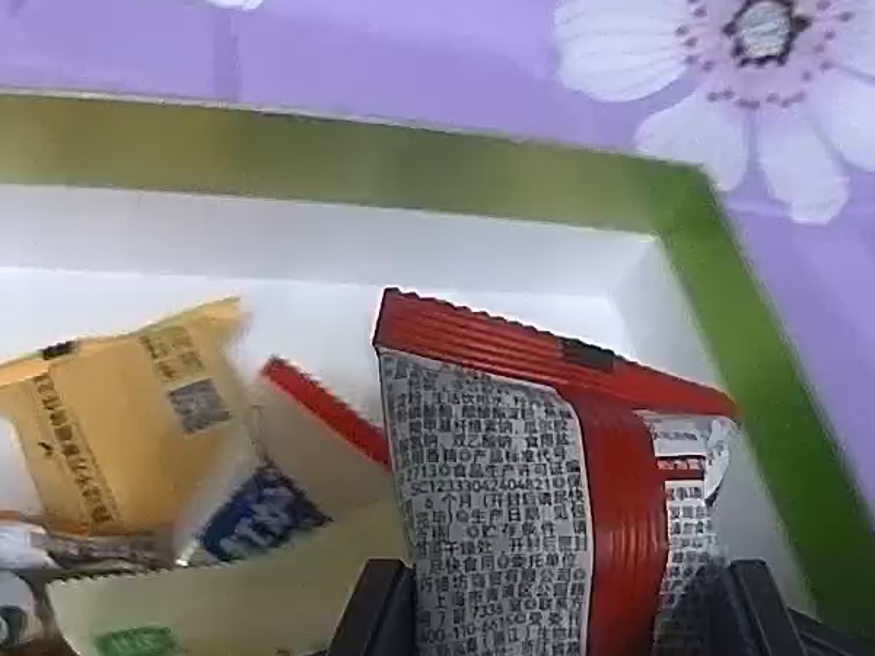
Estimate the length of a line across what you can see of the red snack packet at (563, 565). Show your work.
True span ≈ 4.2 cm
Endpoints: (417, 575), (718, 556)
Apparent span = √((718 - 417)² + (575 - 556)²) = 302 px
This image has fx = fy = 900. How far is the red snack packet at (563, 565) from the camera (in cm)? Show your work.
Distance from the camera = focal length · true span / apparent span = 900 · 4.2 / 302 = 12.5 cm
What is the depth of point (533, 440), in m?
0.125
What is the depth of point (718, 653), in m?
0.109
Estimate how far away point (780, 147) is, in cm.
47.3
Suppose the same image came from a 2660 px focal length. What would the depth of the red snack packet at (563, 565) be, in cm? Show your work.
Distance from the camera = focal length · true span / apparent span = 2660 · 4.2 / 302 = 37.0 cm
